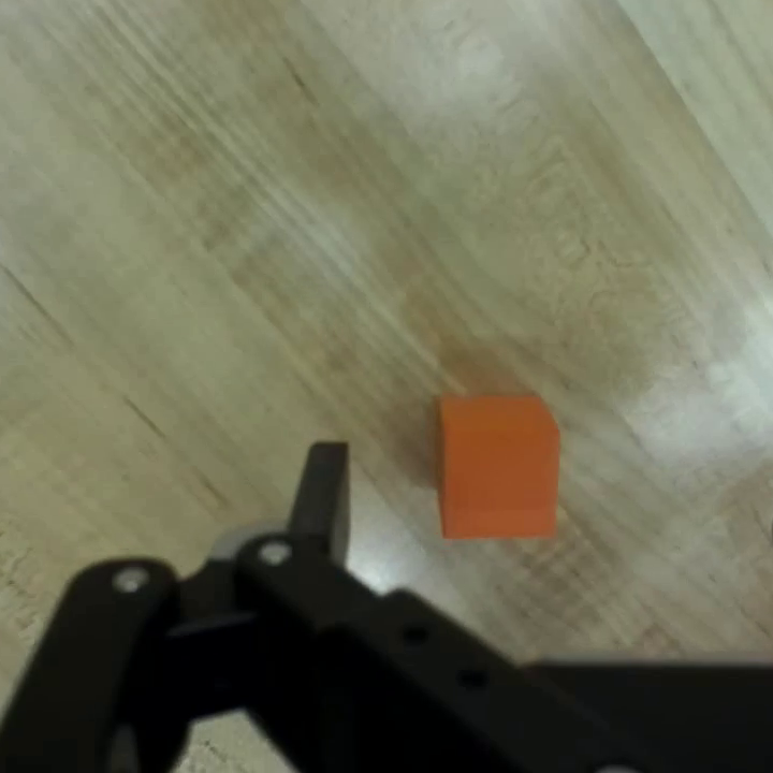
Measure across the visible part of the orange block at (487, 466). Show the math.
True size: about 2.6 cm
Edges: (439, 466), (557, 466)
Size in the image = 557 - 439 = 118 px
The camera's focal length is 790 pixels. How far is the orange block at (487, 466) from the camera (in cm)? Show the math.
Depth = focal length * true size / size in the image = 790 * 2.6 / 118 = 17.4 cm
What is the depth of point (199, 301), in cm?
18.6
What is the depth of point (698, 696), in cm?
9.0
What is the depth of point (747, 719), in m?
0.086
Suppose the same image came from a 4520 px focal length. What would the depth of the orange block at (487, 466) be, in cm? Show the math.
Depth = focal length * true size / size in the image = 4520 * 2.6 / 118 = 99.6 cm
